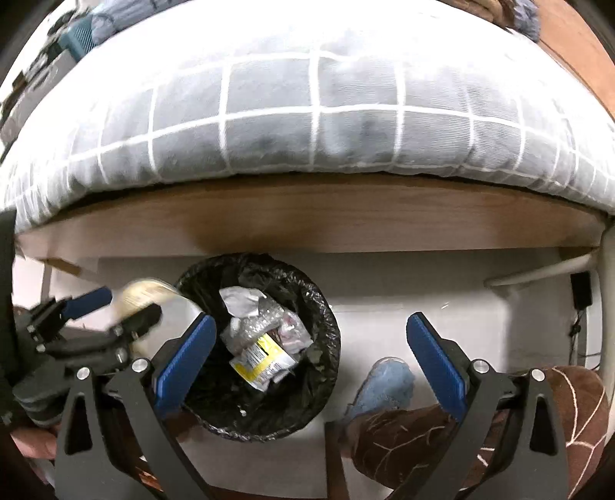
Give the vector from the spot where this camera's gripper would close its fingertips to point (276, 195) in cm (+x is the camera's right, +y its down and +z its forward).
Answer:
(-3.1, -8.1, 6.1)

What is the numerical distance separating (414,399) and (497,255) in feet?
1.633

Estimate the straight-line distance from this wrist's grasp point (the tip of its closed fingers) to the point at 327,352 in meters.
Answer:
0.193

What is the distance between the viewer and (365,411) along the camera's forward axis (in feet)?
1.380

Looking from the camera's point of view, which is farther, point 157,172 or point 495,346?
point 495,346

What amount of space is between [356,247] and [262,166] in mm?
209

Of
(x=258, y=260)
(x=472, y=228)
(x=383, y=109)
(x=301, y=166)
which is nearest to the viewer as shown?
(x=383, y=109)

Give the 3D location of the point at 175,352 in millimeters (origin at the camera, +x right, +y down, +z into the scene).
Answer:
(-53, 39, 74)

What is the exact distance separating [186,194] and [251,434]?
1.037ft

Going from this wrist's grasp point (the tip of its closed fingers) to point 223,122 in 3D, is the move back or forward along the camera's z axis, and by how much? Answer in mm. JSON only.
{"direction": "back", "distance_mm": 23}

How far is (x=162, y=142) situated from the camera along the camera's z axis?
0.108 metres

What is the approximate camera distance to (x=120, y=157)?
107 millimetres

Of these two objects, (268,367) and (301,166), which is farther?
(268,367)

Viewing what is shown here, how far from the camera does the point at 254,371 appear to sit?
389mm

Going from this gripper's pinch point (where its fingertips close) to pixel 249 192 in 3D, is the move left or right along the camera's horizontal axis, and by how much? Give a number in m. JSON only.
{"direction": "left", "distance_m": 0.053}

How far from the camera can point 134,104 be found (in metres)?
0.097

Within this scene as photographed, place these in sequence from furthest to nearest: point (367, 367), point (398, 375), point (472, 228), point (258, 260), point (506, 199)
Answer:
point (367, 367) > point (398, 375) > point (258, 260) > point (472, 228) > point (506, 199)

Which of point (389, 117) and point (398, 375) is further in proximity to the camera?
point (398, 375)

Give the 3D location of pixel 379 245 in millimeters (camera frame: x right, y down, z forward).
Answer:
(89, -7, 306)

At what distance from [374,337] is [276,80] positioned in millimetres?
545

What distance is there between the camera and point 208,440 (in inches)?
17.06

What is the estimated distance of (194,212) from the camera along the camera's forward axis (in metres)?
0.212

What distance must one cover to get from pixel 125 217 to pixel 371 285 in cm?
52.5

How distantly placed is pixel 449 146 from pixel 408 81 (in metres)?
0.045

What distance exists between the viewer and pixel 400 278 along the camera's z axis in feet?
1.877

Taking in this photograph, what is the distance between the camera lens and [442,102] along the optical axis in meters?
0.101

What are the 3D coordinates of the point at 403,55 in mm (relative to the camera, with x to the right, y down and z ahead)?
(54, -116, 98)
